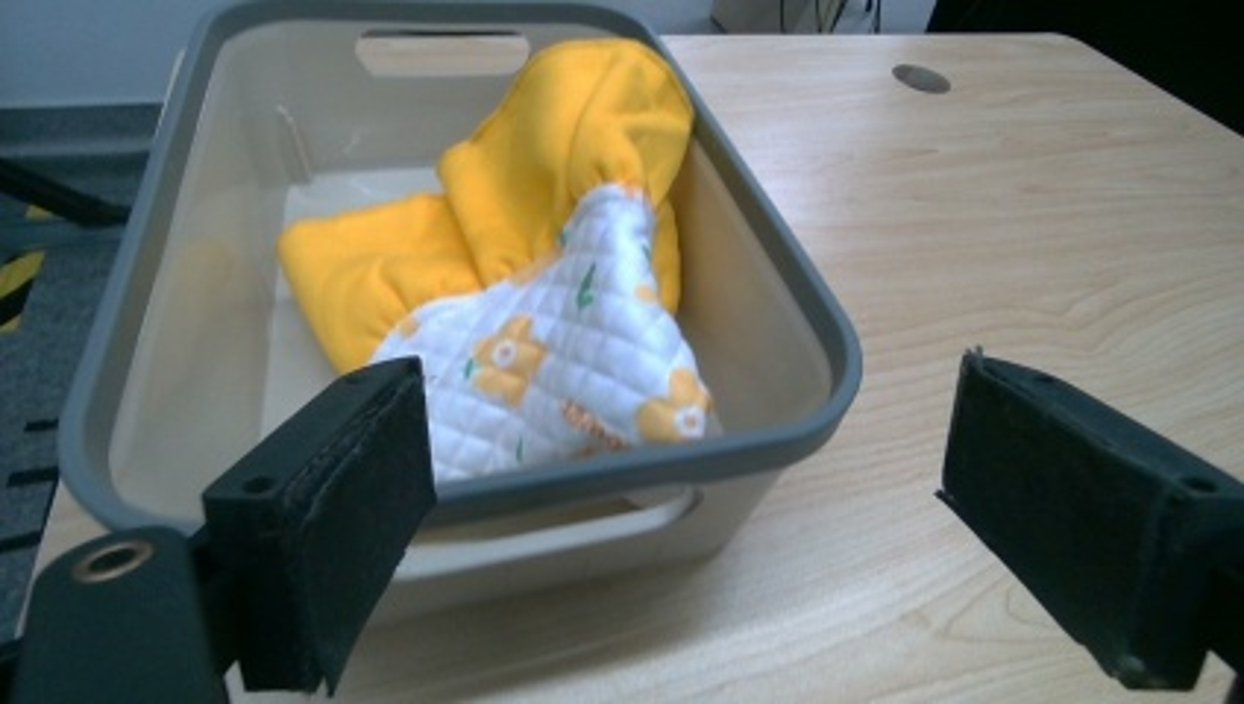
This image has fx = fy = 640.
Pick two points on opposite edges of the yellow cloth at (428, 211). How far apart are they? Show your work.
Actual size: about 15.8 cm
Opposite edges: (282, 239), (680, 164)
Apparent size = sqrt((680 - 282)^2 + (239 - 164)^2) = 405 px
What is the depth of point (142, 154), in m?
1.233
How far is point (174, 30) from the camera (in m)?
1.201
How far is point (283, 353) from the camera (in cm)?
25.8
